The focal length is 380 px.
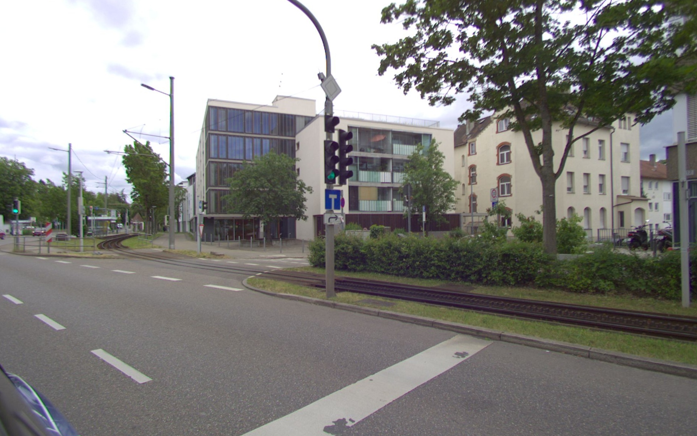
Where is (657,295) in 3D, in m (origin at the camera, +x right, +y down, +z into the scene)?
(6.08, 1.49, 7.55)

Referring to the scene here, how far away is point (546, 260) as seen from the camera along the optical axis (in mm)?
8782

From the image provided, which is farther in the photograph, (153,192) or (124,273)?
(153,192)

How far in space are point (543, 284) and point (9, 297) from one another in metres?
11.7

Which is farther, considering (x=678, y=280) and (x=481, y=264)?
(x=481, y=264)

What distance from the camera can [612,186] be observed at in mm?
39770

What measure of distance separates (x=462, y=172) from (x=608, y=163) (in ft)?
49.1

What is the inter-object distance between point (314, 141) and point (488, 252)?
27210 millimetres

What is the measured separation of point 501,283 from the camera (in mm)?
9454

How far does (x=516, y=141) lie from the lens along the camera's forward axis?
4031cm

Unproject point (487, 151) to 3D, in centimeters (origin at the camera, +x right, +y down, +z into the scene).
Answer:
(1604, -740, 4390)

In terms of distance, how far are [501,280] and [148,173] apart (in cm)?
4081

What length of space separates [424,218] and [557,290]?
720 inches

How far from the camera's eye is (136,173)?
41082mm

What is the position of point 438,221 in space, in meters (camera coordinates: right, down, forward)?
(7.01, 0.26, 29.58)

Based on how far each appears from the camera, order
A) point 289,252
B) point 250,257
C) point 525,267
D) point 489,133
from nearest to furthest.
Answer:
1. point 525,267
2. point 250,257
3. point 289,252
4. point 489,133

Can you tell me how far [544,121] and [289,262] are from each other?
1149 centimetres

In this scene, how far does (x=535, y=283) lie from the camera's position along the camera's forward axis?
29.6 feet

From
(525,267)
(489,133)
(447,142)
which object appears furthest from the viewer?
(489,133)

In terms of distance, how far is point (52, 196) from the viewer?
3969 centimetres

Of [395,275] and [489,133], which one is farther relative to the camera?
[489,133]

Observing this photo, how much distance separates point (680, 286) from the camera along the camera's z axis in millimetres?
7471

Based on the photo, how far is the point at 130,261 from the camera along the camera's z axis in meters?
17.1
